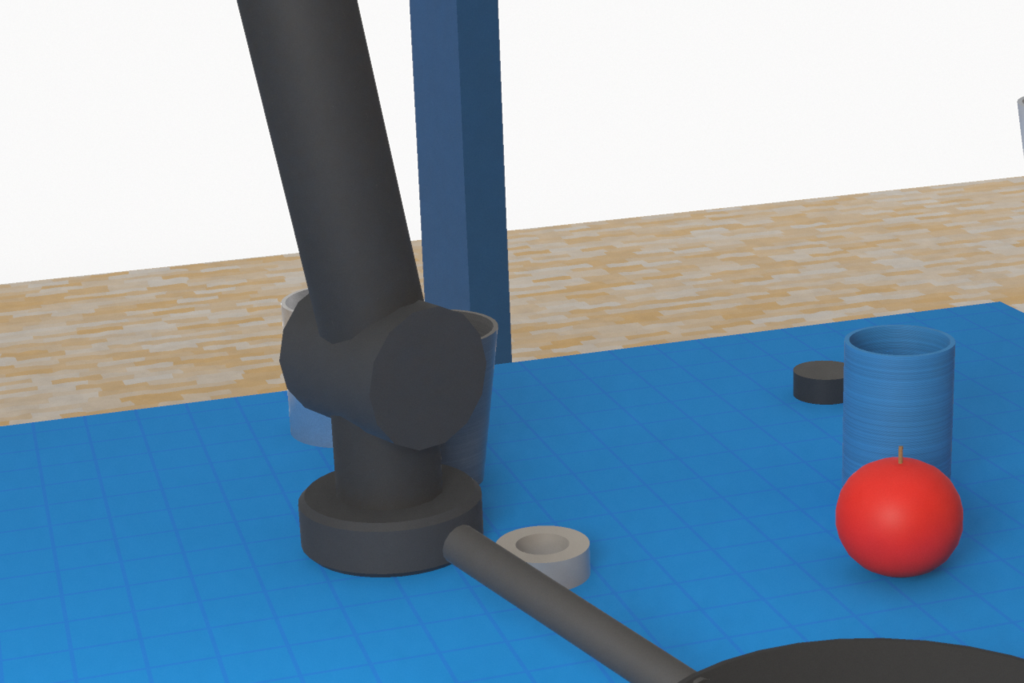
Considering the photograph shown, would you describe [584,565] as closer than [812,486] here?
Yes

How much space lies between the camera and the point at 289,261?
563.7 centimetres

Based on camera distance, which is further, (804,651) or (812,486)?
(812,486)

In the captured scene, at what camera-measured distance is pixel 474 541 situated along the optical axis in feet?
3.254

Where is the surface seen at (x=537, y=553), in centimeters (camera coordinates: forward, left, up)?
(113.9, -1.5, -12.8)

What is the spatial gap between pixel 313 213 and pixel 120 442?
14.77 inches

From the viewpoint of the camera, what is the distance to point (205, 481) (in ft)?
4.238

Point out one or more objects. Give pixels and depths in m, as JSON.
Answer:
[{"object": "mug", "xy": [898, 396], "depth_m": 1.163}]

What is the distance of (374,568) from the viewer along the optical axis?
112.3 centimetres

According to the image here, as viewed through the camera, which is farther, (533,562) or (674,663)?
(533,562)

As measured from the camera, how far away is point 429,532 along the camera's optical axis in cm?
112.3

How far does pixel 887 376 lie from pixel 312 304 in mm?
354

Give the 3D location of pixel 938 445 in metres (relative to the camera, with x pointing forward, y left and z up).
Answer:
(1.179, -0.266, -0.064)

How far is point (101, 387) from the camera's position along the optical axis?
14.901ft

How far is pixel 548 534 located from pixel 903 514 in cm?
21.1

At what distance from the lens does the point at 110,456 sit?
134.7 cm

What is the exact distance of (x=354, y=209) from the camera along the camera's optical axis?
3.513 feet

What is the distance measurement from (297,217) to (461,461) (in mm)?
238
